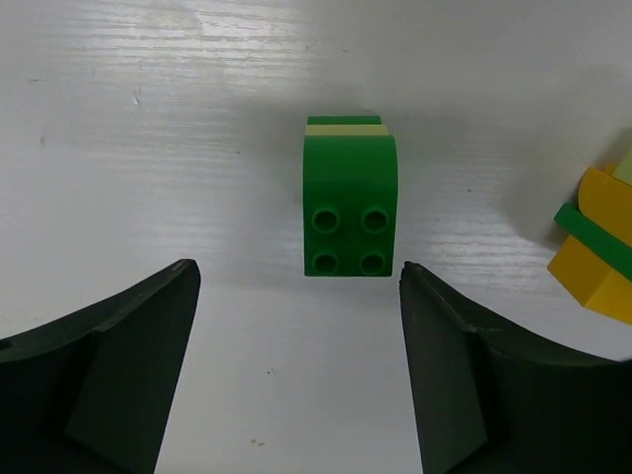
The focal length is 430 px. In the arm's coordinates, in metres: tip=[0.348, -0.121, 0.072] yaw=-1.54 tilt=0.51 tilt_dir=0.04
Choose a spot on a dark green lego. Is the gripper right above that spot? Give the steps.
Dark green lego: pixel (350, 203)
Going straight down, the gripper lands at: (298, 212)
Gap right in the image: about 0.019 m
Gap up in the image: about 0.024 m
Image right, in the arm's axes = (cos(yaw), sin(yaw)) = (cos(-1.54), sin(-1.54)) = (0.031, -1.000)
Image up, in the arm's axes = (-sin(yaw), cos(yaw)) = (1.000, 0.031)
Move = gap right * image right + gap up * image up = 0.019 * (0.031, -1.000) + 0.024 * (1.000, 0.031) = (0.025, -0.018) m
Target = tip + move = (0.348, -0.121) + (0.025, -0.018) = (0.373, -0.139) m
Distance to move = sqrt(0.025^2 + (-0.018)^2) = 0.031 m
Lined up (within 0.02 m)? 0.031 >= 0.02, so no
